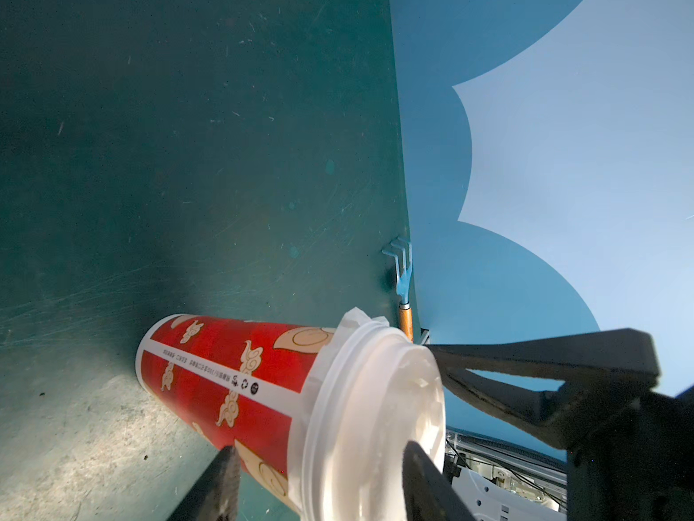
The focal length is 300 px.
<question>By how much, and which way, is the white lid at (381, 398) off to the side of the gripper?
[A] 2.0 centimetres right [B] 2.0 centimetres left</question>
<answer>A</answer>
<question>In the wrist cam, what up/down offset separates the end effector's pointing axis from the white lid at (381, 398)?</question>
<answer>0.9 centimetres up</answer>
